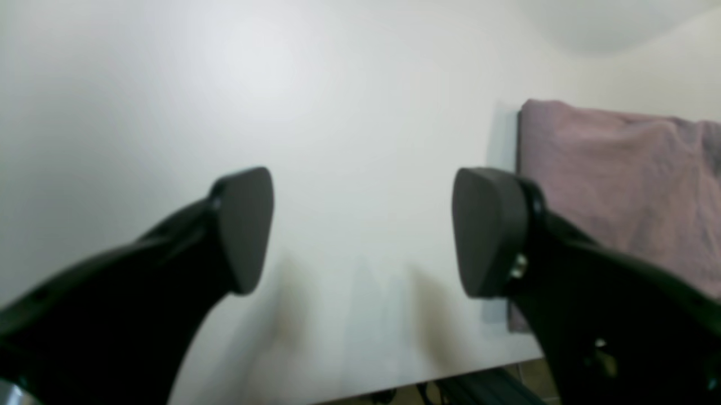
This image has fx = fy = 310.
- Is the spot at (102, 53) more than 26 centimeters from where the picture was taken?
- No
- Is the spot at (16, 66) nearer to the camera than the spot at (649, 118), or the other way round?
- The spot at (16, 66)
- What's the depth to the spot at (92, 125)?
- About 16.4 centimeters
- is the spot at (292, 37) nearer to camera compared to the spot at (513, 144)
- Yes
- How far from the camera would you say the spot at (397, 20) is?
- About 20.1 centimeters
